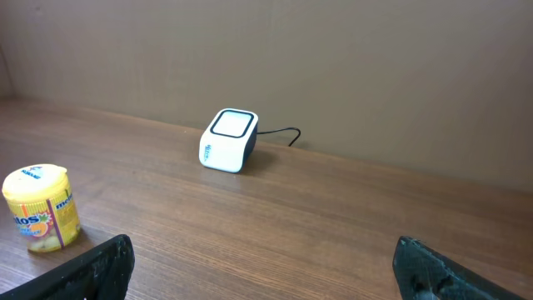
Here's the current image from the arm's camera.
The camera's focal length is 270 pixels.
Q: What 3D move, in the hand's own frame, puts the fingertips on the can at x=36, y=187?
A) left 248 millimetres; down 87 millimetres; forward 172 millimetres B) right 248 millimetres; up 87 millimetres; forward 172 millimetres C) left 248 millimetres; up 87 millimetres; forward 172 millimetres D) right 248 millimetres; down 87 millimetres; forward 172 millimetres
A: A
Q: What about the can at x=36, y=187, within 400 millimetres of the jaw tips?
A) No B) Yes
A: B
